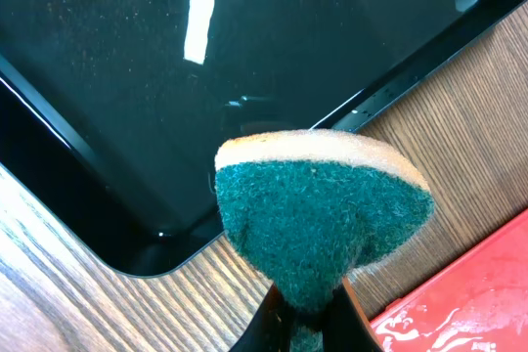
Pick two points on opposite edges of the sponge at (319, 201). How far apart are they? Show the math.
Real size ≈ 4.2 cm
Opposite edges: (264, 133), (369, 262)
Size in the image = √((369 − 264)² + (262 − 133)²) = 166 px
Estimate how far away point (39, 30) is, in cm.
16.0
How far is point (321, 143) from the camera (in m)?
0.072
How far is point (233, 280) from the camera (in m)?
0.204
